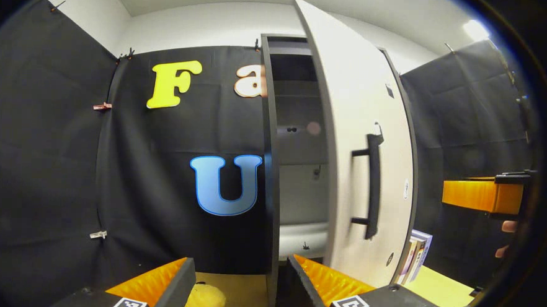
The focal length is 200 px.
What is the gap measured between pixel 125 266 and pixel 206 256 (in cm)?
46.5

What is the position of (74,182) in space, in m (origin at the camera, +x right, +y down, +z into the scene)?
(-0.819, 0.124, 0.505)

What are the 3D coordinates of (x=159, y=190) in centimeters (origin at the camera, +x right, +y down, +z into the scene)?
(-51.3, 18.8, 77.4)

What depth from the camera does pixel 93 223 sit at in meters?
0.569

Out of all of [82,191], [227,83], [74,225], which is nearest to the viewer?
[74,225]

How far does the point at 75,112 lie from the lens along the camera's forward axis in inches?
20.58

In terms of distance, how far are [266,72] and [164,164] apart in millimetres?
660

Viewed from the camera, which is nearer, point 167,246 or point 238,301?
point 238,301

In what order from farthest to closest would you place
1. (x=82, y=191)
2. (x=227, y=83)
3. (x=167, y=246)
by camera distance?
1. (x=227, y=83)
2. (x=167, y=246)
3. (x=82, y=191)

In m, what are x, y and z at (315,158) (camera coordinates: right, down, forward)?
(0.160, 0.018, 0.731)

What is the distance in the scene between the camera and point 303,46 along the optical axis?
0.491 m

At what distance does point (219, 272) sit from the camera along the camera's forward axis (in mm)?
771

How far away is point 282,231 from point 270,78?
20.21 inches

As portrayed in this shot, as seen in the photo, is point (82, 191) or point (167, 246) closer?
point (82, 191)

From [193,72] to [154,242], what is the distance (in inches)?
39.67

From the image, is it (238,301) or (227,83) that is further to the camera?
(227,83)

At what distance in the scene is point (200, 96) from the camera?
89.9 cm

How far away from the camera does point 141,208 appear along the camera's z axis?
2.430 feet

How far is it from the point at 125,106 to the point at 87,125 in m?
0.238

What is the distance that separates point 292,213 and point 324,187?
6.33 inches

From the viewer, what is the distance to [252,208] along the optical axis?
2.808 ft

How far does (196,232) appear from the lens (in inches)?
30.79

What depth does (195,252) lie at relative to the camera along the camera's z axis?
765 mm
